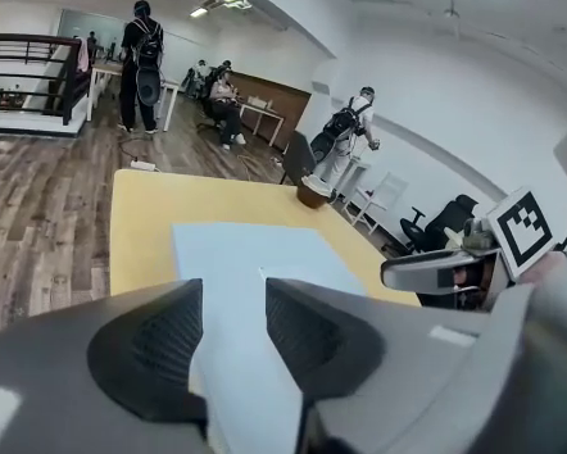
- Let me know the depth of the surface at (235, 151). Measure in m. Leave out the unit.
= 2.92
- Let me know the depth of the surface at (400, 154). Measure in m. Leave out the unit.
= 2.74
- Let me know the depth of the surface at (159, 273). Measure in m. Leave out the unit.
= 0.21
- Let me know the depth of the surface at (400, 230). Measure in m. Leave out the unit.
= 2.98
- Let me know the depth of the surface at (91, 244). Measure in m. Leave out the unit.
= 0.75
